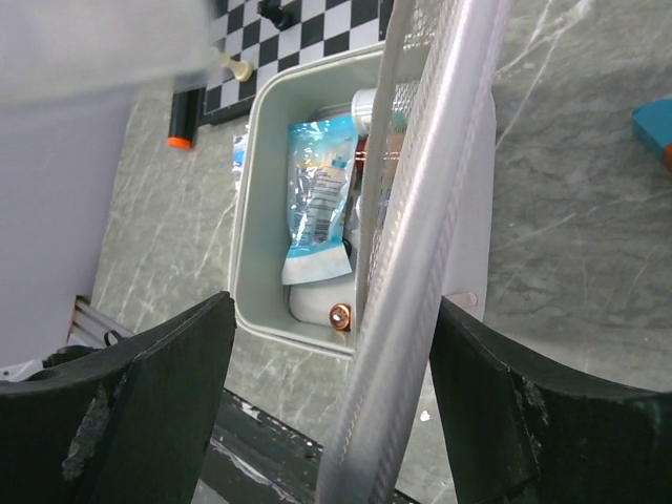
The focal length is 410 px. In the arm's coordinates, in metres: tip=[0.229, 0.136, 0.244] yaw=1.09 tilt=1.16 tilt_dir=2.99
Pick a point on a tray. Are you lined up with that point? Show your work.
Tray: pixel (257, 210)
Spot straight below the gripper: (513, 312)
Error right in the image ≈ -0.225 m
Error up in the image ≈ 0.105 m
Image right, in the arm's axes = (cos(yaw), sin(yaw)) = (cos(1.09), sin(1.09)) = (0.462, 0.887)
Image up, in the arm's axes = (-sin(yaw), cos(yaw)) = (-0.887, 0.462)
Move = error right × image right + error up × image up = -0.225 × (0.462, 0.887) + 0.105 × (-0.887, 0.462) = (-0.197, -0.151) m
Goal = tip + move = (0.229, 0.136) + (-0.197, -0.151) = (0.032, -0.015) m
Distance to move = √((-0.197)² + (-0.151)²) = 0.248 m
Lined up (within 0.02 m)? 0.248 ≥ 0.02, so no
